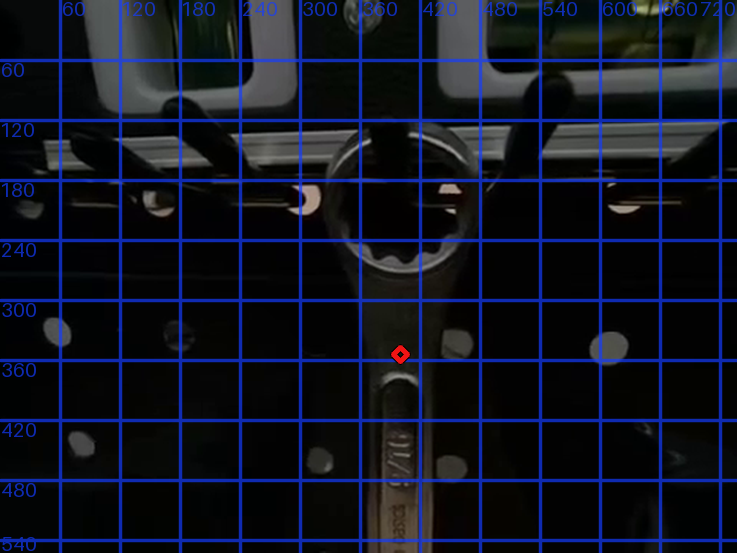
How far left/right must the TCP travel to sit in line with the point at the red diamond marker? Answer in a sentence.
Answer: With respect to the gripper tips, the lateral displacement of the point at the red diamond marker is 0.4cm to the left.
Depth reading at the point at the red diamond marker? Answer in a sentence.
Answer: The distance between the lens and the point at the red diamond marker is 7.5cm.
